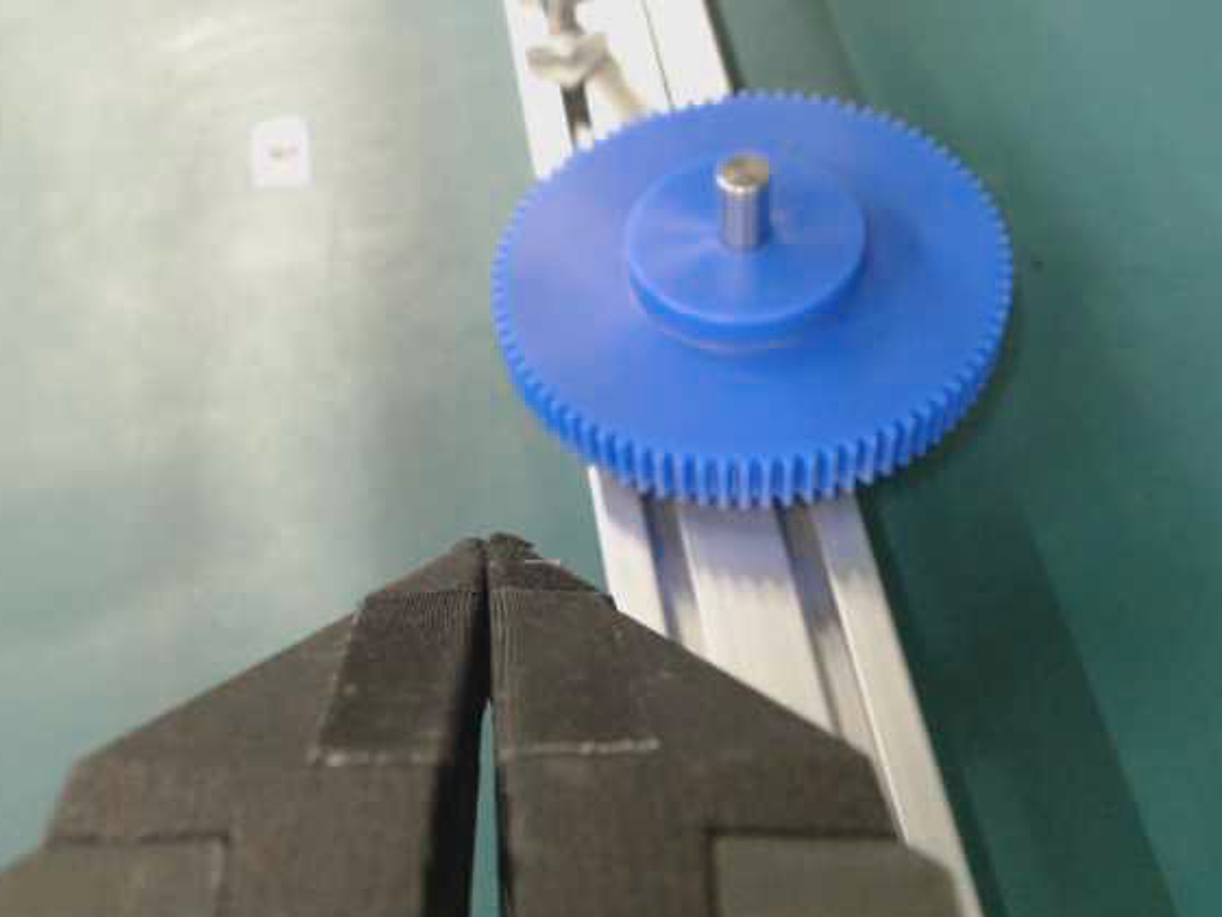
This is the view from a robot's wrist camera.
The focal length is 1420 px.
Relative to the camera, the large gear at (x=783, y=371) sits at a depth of 310 mm.
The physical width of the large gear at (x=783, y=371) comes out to 116 mm.
